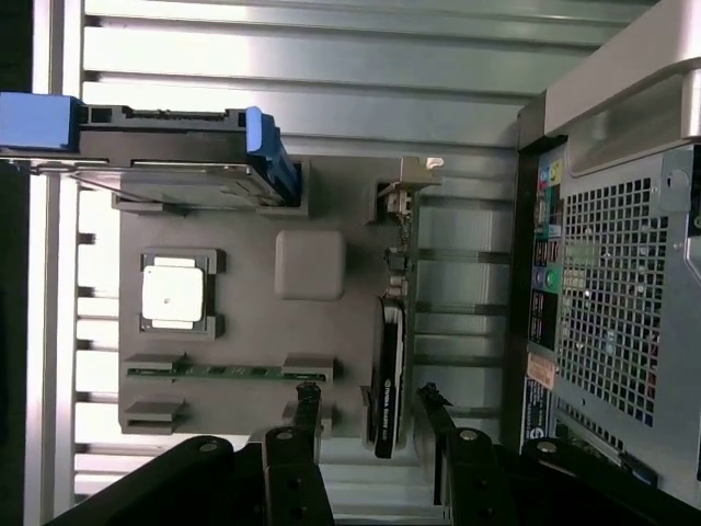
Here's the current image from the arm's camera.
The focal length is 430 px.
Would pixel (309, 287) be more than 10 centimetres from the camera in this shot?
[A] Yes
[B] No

A

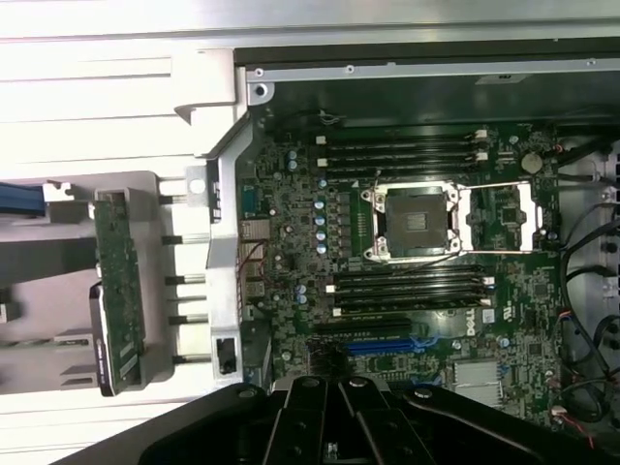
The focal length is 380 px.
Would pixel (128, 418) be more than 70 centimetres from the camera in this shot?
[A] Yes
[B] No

B

